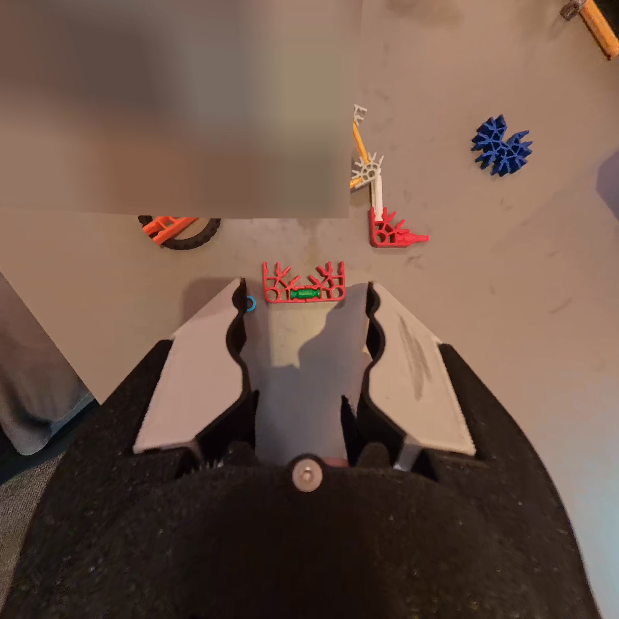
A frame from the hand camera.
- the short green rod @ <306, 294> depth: 5.9 inches
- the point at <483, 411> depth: 2.7 inches
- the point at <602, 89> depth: 7.1 inches
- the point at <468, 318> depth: 6.5 inches
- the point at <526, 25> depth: 7.0 inches
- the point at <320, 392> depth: 6.1 inches
